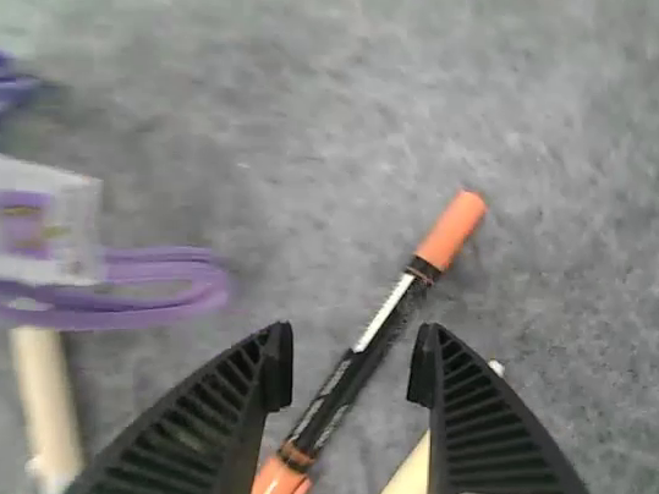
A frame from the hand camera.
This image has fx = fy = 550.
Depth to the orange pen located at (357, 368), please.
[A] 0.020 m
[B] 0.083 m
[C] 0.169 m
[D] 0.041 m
C
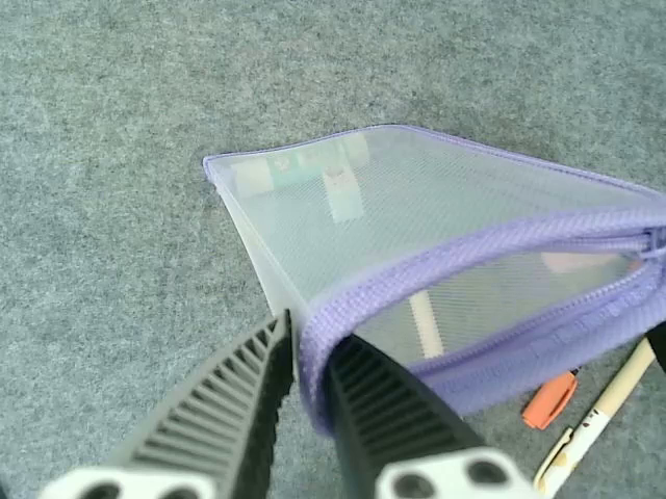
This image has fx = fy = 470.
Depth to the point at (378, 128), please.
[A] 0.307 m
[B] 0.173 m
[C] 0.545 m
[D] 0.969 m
A
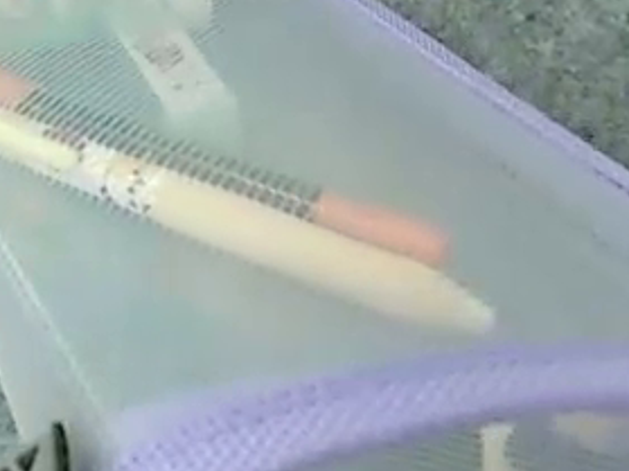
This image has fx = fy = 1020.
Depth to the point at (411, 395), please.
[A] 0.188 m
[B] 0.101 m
B
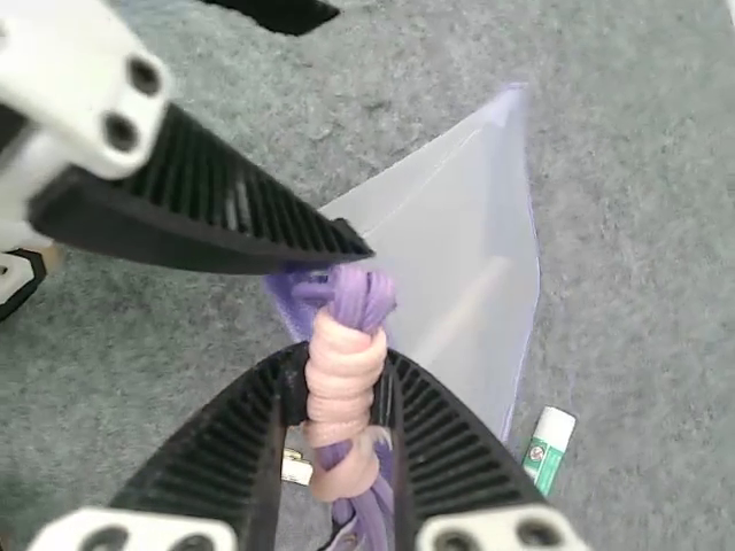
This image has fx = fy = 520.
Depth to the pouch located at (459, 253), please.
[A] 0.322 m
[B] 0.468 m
A
